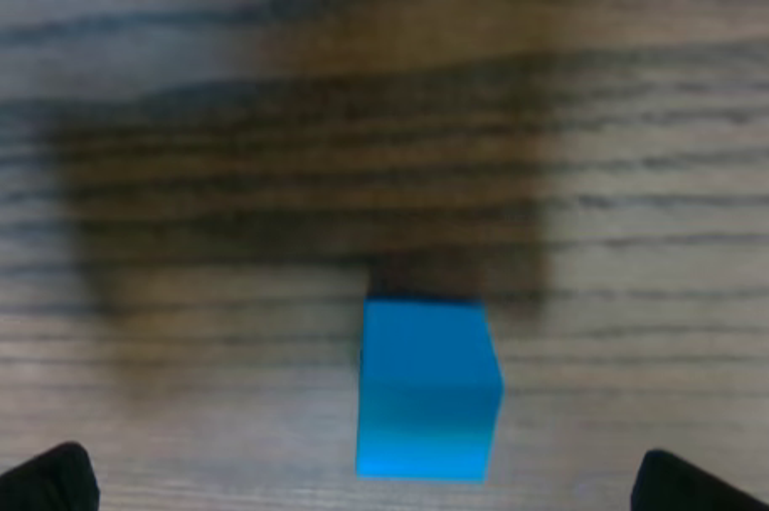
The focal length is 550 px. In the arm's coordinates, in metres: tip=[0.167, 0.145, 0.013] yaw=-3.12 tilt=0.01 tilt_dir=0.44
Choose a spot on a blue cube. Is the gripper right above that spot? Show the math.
Blue cube: at (428, 390)
Spot straight below the gripper: (363, 448)
Error right in the picture ≈ 0.011 m
Error up in the picture ≈ 0.015 m
Picture right, in the arm's axes = (cos(yaw), sin(yaw)) = (cos(-3.12), sin(-3.12)) = (-1.000, -0.022)
Picture up, in the arm's axes = (-sin(yaw), cos(yaw)) = (0.022, -1.000)
Move = error right * picture right + error up * picture up = 0.011 * (-1.000, -0.022) + 0.015 * (0.022, -1.000) = (-0.011, -0.015) m
Target = tip + move = (0.167, 0.145) + (-0.011, -0.015) = (0.156, 0.130) m
Length of the move = sqrt((-0.011)^2 + (-0.015)^2) = 0.019 m
Lined up (within 0.02 m)? 0.019 < 0.02, so yes
